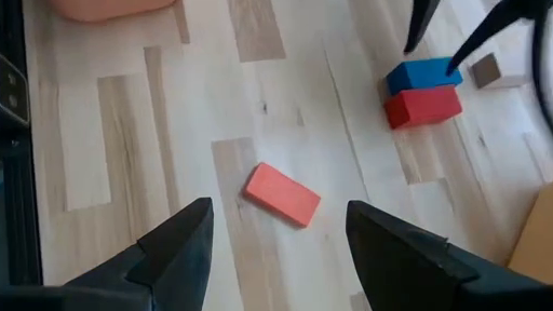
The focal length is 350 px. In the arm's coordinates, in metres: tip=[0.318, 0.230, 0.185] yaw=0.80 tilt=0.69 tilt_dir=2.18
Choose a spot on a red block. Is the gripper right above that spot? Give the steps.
Red block: pixel (419, 107)
Going straight down, the gripper lands at: (228, 245)
Offset right in the picture ≈ 0.173 m
Offset up in the picture ≈ 0.123 m
Picture right, in the arm's axes = (cos(yaw), sin(yaw)) = (cos(0.80), sin(0.80)) = (0.697, 0.717)
Picture up, in the arm's axes = (-sin(yaw), cos(yaw)) = (-0.717, 0.697)
Move = offset right × picture right + offset up × picture up = 0.173 × (0.697, 0.717) + 0.123 × (-0.717, 0.697) = (0.032, 0.210) m
Target = tip + move = (0.318, 0.230) + (0.032, 0.210) = (0.350, 0.440) m
Length of the move = √(0.032² + 0.210²) = 0.212 m
Lined up (within 0.02 m)? 0.212 ≥ 0.02, so no
